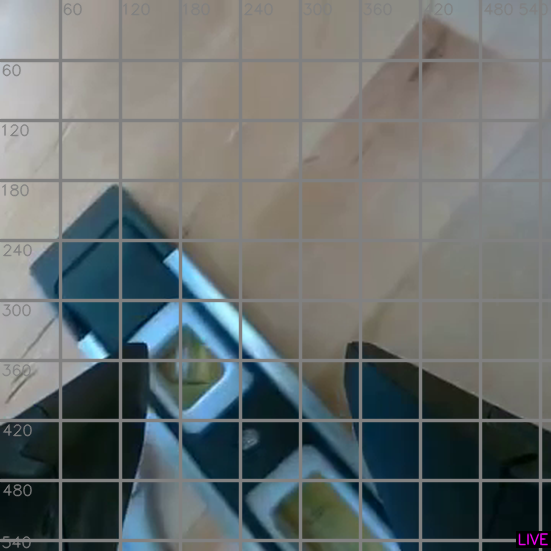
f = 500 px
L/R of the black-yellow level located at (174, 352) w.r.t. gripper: Left.
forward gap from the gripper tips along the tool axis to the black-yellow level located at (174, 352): 0.030m.
